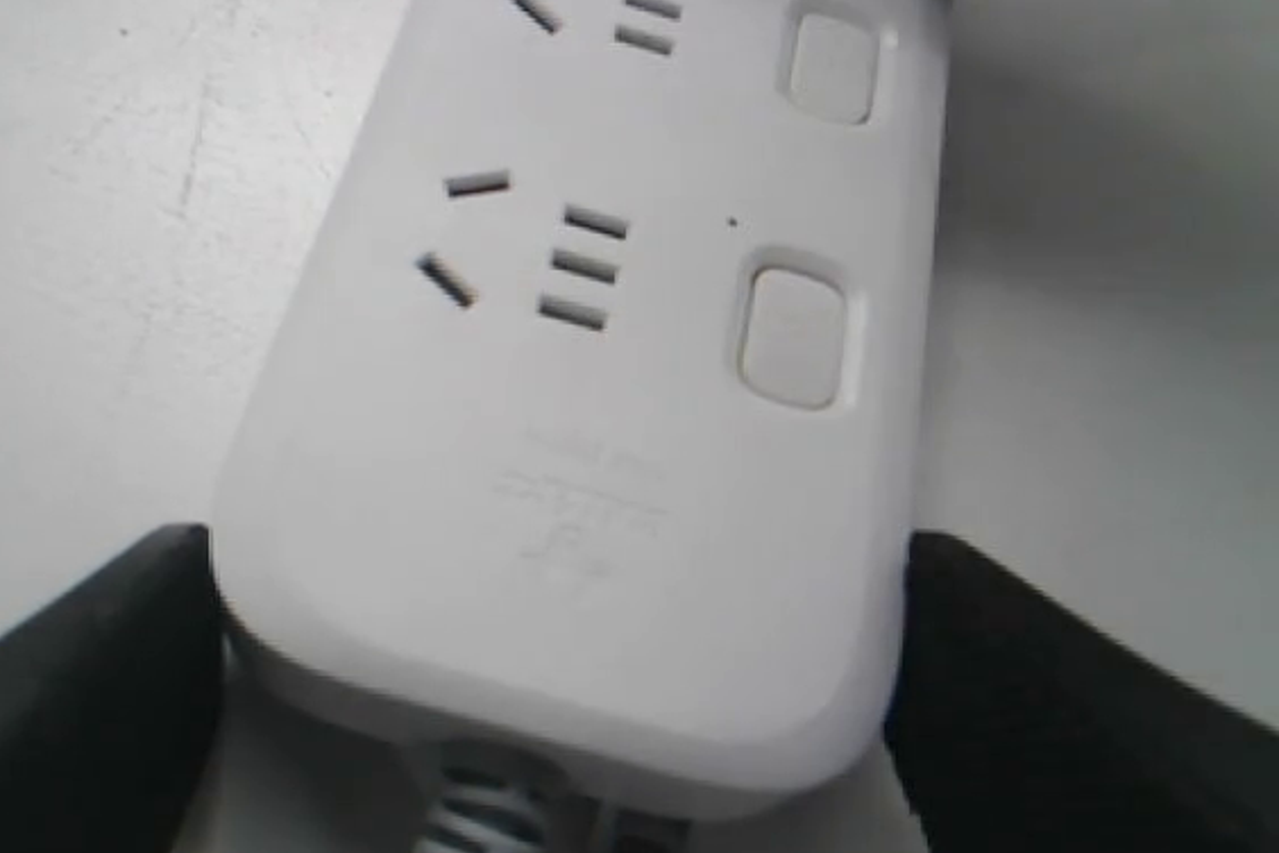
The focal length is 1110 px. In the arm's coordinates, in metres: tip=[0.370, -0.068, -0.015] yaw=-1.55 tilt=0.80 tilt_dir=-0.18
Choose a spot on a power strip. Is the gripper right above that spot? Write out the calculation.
Power strip: at (599, 393)
Going straight down, the gripper lands at: (565, 662)
Offset right in the picture ≈ -0.001 m
Offset up in the picture ≈ 0.024 m
Picture right, in the arm's axes = (cos(yaw), sin(yaw)) = (cos(-1.55), sin(-1.55)) = (0.021, -1.000)
Picture up, in the arm's axes = (-sin(yaw), cos(yaw)) = (1.000, 0.021)
Move = offset right × picture right + offset up × picture up = -0.001 × (0.021, -1.000) + 0.024 × (1.000, 0.021) = (0.024, 0.002) m
Goal = tip + move = (0.370, -0.068) + (0.024, 0.002) = (0.394, -0.066) m
Distance to move = √(0.024² + 0.002²) = 0.024 m
Lined up (within 0.02 m)? 0.024 ≥ 0.02, so no
